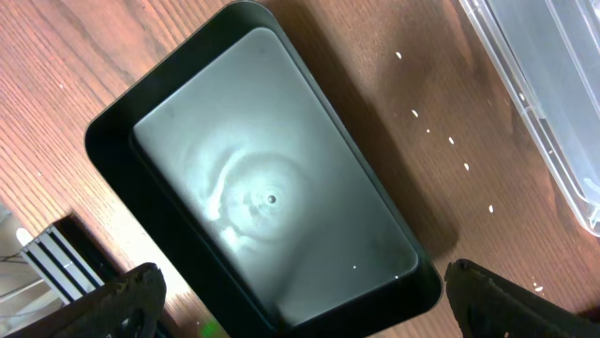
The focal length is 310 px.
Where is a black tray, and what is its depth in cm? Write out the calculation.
Pixel: (226, 156)
Endpoints: (171, 259), (352, 141)
Size in the image = √((352 - 171)² + (259 - 141)²) = 216 px
Real size ≈ 18.6 cm
Distance from the camera = focal length × real size / size in the image = 310 × 18.6 / 216 = 26.7 cm
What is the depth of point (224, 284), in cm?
29.5
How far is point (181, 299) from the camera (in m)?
0.322
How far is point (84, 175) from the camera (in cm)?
29.9
